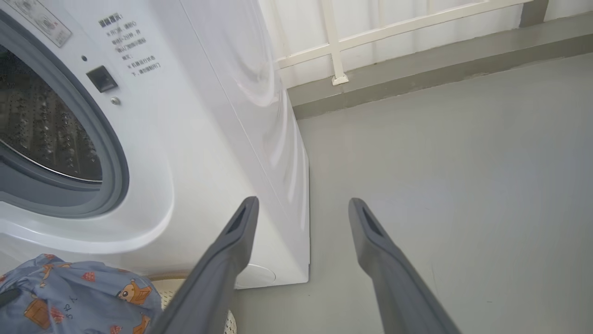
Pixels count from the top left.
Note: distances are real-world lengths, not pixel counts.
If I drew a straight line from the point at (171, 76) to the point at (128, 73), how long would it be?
3.8 cm
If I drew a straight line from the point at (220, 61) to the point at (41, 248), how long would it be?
48.8 cm
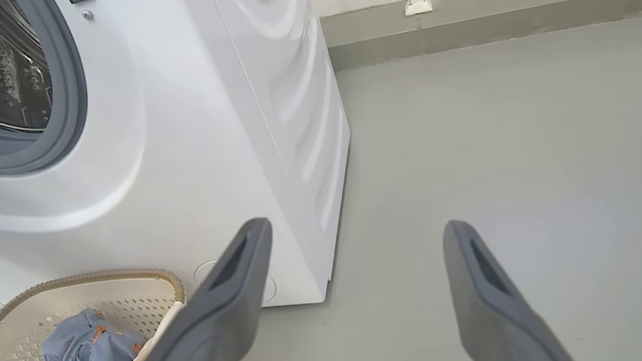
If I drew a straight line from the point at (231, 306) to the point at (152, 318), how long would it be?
59.6 cm
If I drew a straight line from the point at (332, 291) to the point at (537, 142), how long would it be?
43.2 cm
